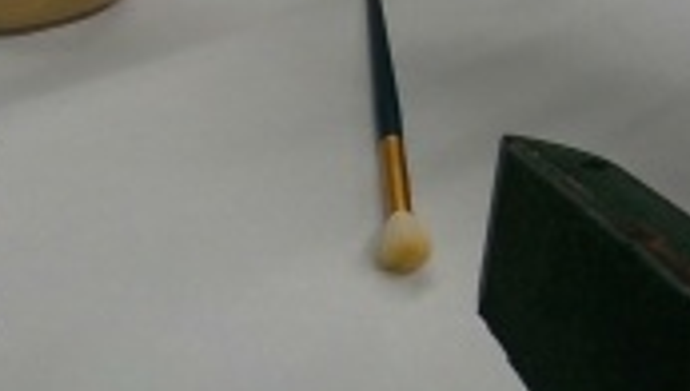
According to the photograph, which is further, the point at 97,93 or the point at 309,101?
the point at 309,101

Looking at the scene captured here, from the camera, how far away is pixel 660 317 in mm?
79

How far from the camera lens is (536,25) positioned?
1.258 feet

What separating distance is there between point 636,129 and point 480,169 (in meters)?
0.077

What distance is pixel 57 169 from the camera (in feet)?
0.760

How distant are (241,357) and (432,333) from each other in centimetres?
5.1

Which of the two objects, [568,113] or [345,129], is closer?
[345,129]

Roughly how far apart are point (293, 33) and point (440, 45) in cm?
5.9

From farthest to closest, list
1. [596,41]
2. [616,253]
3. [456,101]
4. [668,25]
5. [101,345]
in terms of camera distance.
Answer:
1. [668,25]
2. [596,41]
3. [456,101]
4. [101,345]
5. [616,253]

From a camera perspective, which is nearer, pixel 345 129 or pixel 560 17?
pixel 345 129

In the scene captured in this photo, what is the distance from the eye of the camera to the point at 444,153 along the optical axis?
0.291 metres

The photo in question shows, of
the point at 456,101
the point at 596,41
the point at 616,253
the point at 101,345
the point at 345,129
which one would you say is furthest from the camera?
the point at 596,41

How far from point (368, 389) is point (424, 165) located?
96 millimetres

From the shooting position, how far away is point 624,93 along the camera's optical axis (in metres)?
0.356

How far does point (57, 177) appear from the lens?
9.01 inches

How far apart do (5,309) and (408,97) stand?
0.169m

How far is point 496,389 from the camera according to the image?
0.218 m

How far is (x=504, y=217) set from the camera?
0.336 feet

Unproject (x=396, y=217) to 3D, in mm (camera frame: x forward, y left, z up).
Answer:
(240, -13, -6)

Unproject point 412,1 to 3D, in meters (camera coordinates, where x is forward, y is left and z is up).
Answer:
(0.374, -0.027, 0.081)

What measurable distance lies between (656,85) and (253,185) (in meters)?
0.189

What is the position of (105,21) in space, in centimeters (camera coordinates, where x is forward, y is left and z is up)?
(29.9, 8.5, 6.2)

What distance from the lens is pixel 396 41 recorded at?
344 millimetres
